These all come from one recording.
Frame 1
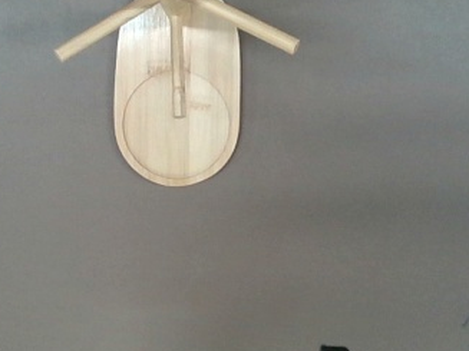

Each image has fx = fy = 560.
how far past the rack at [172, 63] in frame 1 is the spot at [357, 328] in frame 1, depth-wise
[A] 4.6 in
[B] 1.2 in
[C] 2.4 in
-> A
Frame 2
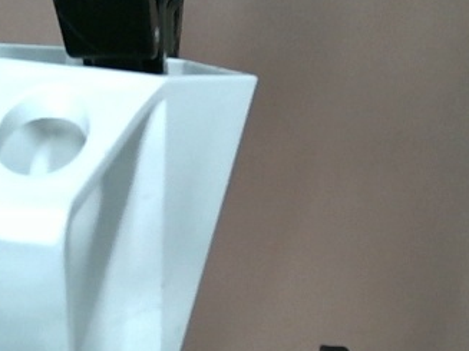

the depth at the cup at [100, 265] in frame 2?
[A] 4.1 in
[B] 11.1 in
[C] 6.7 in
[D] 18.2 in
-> C
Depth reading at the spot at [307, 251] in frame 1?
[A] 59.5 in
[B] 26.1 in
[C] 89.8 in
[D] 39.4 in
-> B
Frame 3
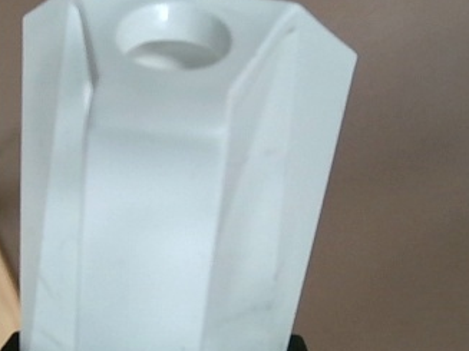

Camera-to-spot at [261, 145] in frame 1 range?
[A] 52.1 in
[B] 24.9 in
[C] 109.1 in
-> B
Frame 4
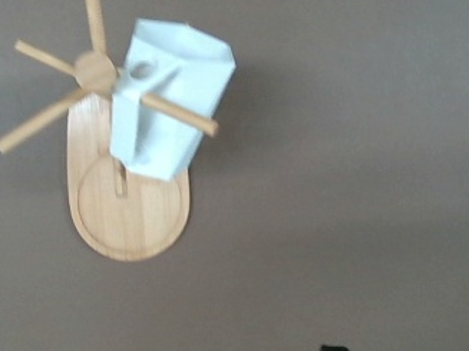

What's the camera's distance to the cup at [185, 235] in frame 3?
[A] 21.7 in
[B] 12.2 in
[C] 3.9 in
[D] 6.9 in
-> C
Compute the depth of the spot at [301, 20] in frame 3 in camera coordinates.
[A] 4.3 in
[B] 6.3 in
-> A
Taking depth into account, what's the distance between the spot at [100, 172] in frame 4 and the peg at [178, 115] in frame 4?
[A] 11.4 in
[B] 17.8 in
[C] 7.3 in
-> A
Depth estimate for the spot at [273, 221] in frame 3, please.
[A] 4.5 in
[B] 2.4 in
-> A
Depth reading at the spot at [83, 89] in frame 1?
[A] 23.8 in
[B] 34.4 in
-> A
